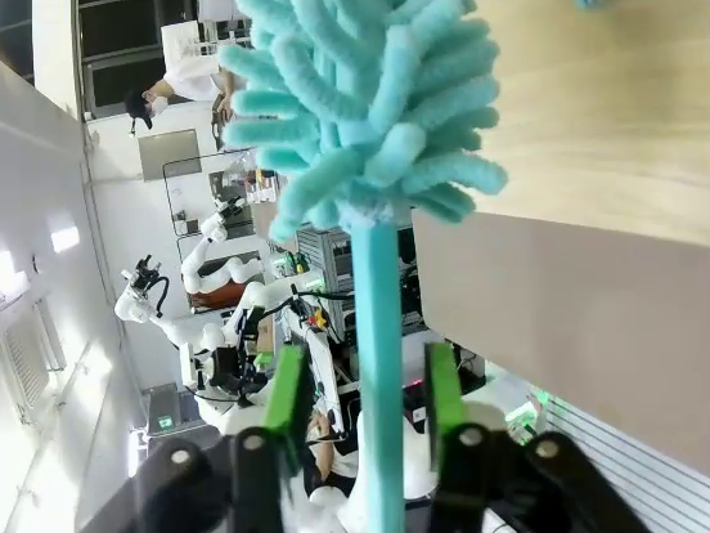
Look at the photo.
[INFO] point [28, 133] range from camera (feet): 11.2
[INFO] depth reading for point [525, 408] (feet): 3.3
[INFO] camera-to-point [55, 415] distance (feet): 9.0
[INFO] point [529, 502] camera range (feet): 0.3
[INFO] point [191, 430] / point [151, 196] distance (feet): 10.2
[INFO] depth of point [191, 430] (feet): 18.0
[INFO] range to point [151, 196] (feet): 18.9
[INFO] sensor-to-point [317, 294] distance (feet): 7.8
